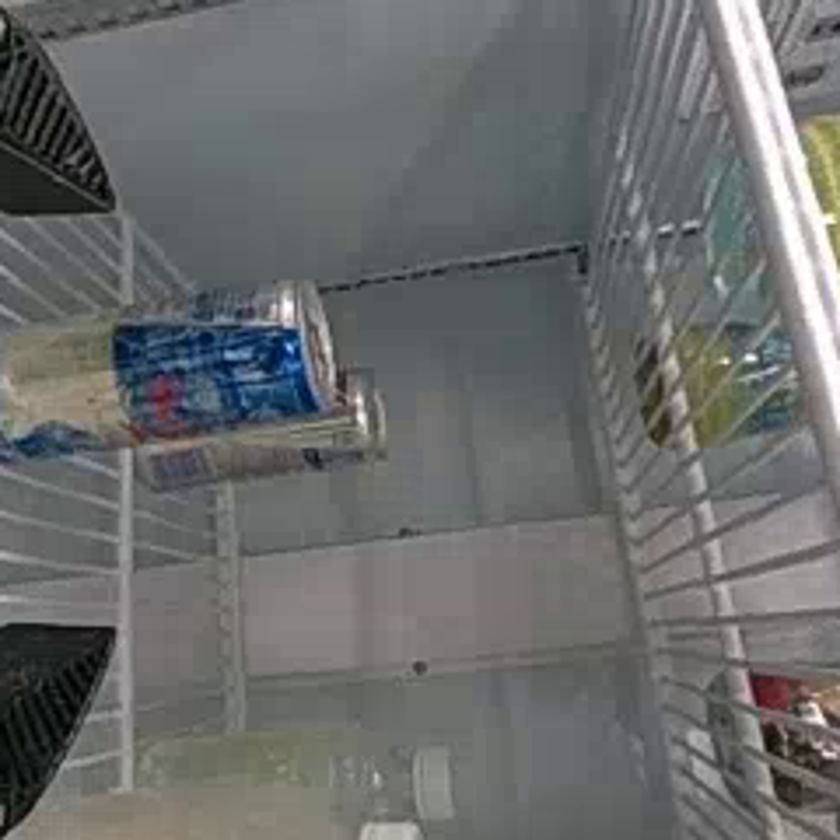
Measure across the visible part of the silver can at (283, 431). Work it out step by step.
Actual size ≈ 13.3 cm
Opposite edges: (139, 460), (383, 412)
Apparent size = √((383 - 139)² + (460 - 412)²) = 249 px
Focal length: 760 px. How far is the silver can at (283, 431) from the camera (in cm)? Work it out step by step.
Distance from the camera = focal length × actual size / apparent size = 760 × 13.3 / 249 = 40.6 cm
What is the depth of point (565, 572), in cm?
51.0
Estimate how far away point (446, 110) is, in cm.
39.4
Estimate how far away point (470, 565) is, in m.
0.522
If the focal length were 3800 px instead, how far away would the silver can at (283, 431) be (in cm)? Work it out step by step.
Distance from the camera = focal length × actual size / apparent size = 3800 × 13.3 / 249 = 203.0 cm
